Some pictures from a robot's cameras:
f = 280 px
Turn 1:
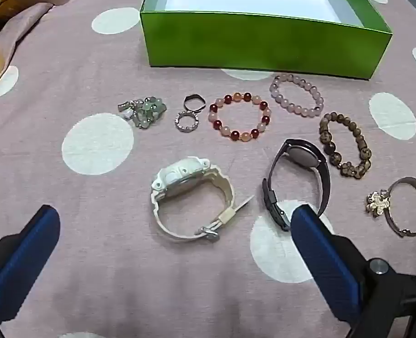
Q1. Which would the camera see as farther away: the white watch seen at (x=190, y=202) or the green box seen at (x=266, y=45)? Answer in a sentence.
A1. It's the green box.

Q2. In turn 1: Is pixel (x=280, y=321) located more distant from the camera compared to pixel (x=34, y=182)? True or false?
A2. false

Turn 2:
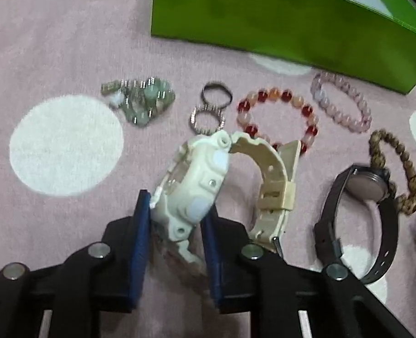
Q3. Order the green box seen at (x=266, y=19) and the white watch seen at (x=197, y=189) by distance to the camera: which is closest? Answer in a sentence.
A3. The white watch is closer.

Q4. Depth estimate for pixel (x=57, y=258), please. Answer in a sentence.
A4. The camera is 12.2 cm from pixel (x=57, y=258).

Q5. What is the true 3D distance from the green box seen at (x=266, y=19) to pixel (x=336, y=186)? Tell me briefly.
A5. Best guess: 12.6 cm.

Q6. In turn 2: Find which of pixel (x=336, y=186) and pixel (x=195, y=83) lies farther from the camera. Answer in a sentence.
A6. Pixel (x=195, y=83) is deeper.

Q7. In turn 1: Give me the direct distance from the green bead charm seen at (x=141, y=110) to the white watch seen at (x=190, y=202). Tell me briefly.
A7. Roughly 10.3 cm.

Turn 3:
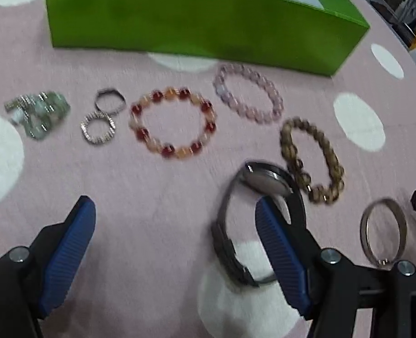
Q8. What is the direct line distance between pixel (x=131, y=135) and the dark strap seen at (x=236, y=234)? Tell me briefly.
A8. Around 9.2 cm.

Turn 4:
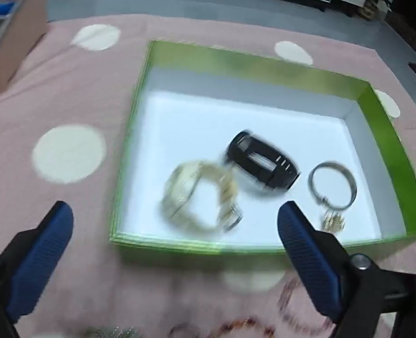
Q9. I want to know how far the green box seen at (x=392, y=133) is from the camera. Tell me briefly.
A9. Estimated at 26.7 cm.

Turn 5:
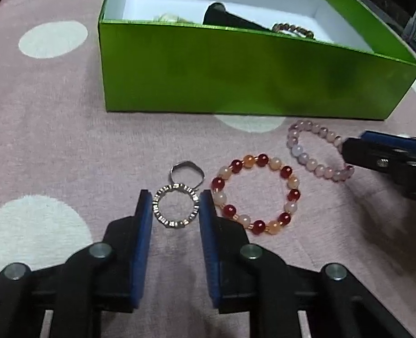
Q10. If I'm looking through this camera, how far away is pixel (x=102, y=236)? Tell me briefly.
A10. Somewhere near 14.3 cm.

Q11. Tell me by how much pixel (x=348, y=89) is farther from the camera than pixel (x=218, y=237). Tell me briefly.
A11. by 11.5 cm

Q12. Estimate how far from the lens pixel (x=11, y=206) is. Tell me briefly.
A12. Roughly 13.6 cm.

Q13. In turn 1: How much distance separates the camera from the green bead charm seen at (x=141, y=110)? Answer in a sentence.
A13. That's 26.2 cm.

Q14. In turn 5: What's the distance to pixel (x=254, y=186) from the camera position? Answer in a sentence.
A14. The depth is 18.1 cm.

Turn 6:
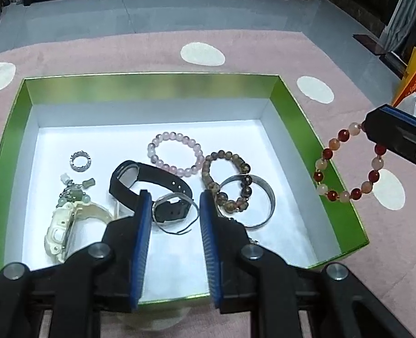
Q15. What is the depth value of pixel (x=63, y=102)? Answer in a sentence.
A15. I'd estimate 25.2 cm.

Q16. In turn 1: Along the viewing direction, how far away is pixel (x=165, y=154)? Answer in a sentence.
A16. The depth is 24.8 cm.

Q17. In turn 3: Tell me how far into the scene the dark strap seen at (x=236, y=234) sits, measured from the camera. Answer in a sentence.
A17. The camera is 17.0 cm from the dark strap seen at (x=236, y=234).

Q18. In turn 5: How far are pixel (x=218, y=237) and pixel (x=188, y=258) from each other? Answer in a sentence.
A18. I'd say 6.6 cm.

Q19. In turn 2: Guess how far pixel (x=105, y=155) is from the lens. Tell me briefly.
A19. Roughly 15.2 cm from the viewpoint.

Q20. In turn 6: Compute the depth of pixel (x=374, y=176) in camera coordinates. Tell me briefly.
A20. Depth: 14.3 cm.

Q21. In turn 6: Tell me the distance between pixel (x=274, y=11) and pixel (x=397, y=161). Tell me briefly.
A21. 176.8 cm or so.

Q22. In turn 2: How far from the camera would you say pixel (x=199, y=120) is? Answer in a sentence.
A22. Its depth is about 17.5 cm.

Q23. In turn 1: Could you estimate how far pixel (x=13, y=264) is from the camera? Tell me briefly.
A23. 6.8 cm, roughly.

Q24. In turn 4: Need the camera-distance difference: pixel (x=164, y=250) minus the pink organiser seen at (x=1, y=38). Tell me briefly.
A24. Roughly -6.9 cm.

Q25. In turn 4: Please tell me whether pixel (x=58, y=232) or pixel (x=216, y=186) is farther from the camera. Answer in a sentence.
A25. Pixel (x=216, y=186) is further away.

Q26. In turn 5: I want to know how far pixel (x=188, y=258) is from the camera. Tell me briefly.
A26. About 14.8 cm.

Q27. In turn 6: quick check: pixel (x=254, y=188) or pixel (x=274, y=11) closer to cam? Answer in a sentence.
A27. The nearer one is pixel (x=254, y=188).

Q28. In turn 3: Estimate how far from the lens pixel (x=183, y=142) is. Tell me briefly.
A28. 18.6 cm or so.

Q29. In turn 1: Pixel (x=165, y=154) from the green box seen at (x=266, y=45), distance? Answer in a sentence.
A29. I get 15.0 cm.

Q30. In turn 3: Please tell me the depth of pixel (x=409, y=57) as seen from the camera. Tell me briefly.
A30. About 39.4 cm from the camera.

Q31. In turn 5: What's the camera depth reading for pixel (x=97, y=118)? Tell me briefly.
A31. 18.4 cm or so.

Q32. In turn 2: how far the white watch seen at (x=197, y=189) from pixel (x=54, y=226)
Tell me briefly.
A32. ~8.5 cm

